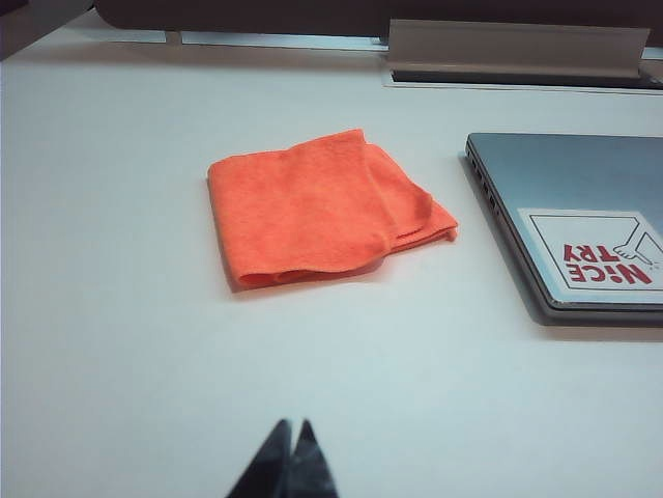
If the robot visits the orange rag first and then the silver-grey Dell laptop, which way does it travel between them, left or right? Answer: right
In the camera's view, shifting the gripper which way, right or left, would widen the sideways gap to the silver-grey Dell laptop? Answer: left
